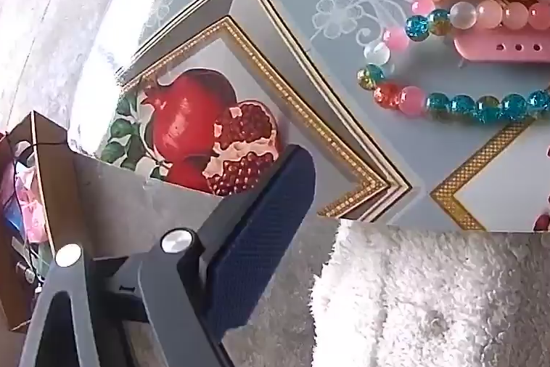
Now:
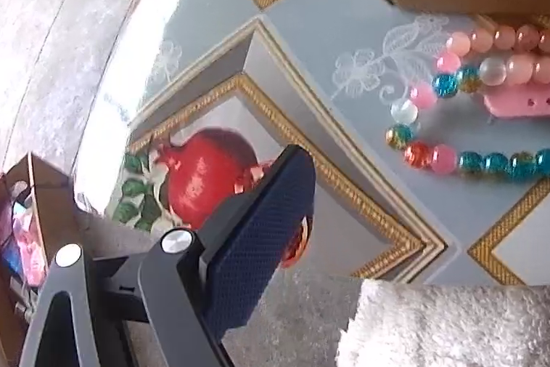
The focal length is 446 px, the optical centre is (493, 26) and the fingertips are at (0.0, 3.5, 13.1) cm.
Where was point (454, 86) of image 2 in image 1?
[425, 28]
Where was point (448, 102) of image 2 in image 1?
[420, 45]
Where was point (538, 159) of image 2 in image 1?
[505, 104]
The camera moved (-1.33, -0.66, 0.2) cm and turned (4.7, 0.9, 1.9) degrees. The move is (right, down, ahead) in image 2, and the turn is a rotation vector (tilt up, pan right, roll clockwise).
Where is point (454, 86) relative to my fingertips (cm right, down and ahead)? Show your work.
Match in image 1: (425, 28)
Lens distortion: small
Without the rotation = (425, 28) rotated by (-4.7, -0.9, -1.9) degrees = (418, 67)
Shift in x = 418 - 454 = -36 px
Pixels from centre = 418 - 493 = -75 px
Depth = (focal length * move right - pixels from centre * move ahead) / shift = (446 * (-1.33) - (-75) * 0.2) / (-36) = (-593.18 - (-15)) / (-36) = -578.18 / (-36) = 16.1 cm
Right of the camera = (x - centre x) * depth / focal length = (454 - 493) * 16.1 / 446 = -1.4 cm
Down from the camera = (y - centre y) * depth / focal length = (86 - 26) * 16.1 / 446 = 2.2 cm
Offset = (right, down, depth) - fingertips = (-1.4, 2.2, 16.1) - (0.0, 3.5, 13.1) = (-1.4, -1.3, 3.0) cm
Between the fingers? no
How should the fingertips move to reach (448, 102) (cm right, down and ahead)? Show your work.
Match in image 1: (420, 45)
Lens distortion: small
Without the rotation = (420, 45) rotated by (-4.7, -0.9, -1.9) degrees = (414, 85)
Shift in x = 414 - 448 = -34 px
Pixels from centre = 414 - 493 = -79 px
Depth = (focal length * move right - pixels from centre * move ahead) / shift = (446 * (-1.33) - (-79) * 0.2) / (-34) = (-593.18 - (-15.8)) / (-34) = -577.38 / (-34) = 17.0 cm
Right of the camera = (x - centre x) * depth / focal length = (448 - 493) * 17.0 / 446 = -1.7 cm
Down from the camera = (y - centre y) * depth / focal length = (102 - 26) * 17.0 / 446 = 2.9 cm
Offset = (right, down, depth) - fingertips = (-1.7, 2.9, 17.0) - (0.0, 3.5, 13.1) = (-1.7, -0.6, 3.9) cm
Between the fingers? no
